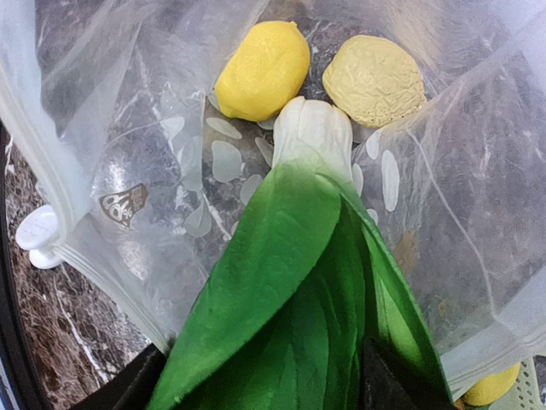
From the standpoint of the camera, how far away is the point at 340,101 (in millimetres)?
199

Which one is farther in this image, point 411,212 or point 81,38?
point 81,38

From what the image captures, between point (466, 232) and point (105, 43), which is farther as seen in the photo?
point (105, 43)

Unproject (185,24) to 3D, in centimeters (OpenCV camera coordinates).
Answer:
(-8.4, -19.0, 25.9)

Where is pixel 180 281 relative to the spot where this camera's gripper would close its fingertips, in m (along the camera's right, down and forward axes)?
(-0.067, 0.008, 0.125)

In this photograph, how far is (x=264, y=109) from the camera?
0.206 meters

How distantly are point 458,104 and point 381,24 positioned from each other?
12.3 cm

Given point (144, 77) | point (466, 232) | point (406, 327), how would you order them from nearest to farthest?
point (406, 327) < point (466, 232) < point (144, 77)

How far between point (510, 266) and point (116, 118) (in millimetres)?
413

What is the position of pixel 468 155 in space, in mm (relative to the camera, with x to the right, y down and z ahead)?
(208, -51, 246)

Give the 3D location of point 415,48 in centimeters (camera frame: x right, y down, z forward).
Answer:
(16.6, -17.4, 26.3)

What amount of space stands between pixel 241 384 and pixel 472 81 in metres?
0.367

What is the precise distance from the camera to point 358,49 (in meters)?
0.185

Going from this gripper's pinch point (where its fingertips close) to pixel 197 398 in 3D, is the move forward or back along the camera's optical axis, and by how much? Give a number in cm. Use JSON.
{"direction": "back", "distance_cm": 3.2}

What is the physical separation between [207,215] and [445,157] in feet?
0.753

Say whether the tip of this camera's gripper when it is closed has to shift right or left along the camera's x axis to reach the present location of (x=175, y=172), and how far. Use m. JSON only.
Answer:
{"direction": "left", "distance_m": 0.075}

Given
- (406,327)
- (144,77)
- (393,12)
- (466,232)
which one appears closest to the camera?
(406,327)

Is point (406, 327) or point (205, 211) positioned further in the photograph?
point (205, 211)

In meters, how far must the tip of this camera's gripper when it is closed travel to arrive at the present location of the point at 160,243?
0.156

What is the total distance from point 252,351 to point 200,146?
19.6cm

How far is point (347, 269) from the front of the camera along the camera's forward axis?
0.087m

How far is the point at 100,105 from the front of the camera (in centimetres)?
24.3

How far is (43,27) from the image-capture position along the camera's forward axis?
0.266 m

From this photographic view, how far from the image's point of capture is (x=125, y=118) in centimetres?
24.2

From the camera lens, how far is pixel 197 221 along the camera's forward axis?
229mm

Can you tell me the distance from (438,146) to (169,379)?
0.940 feet

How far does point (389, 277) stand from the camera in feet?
0.270
